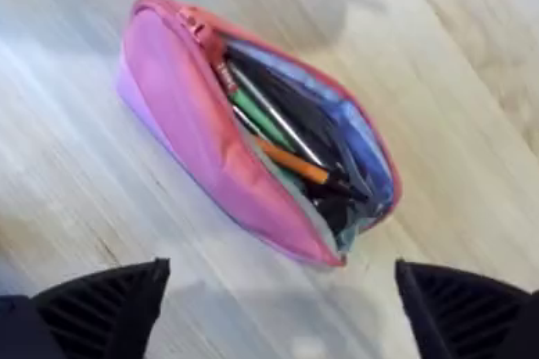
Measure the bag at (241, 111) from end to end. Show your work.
Physical span ≈ 22.6 cm
Endpoints: (132, 13), (370, 227)
Apparent span = √((370 − 132)² + (227 − 13)²) = 320 px
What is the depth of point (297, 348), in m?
0.41
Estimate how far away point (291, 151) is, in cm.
37.6
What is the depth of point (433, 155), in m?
0.43
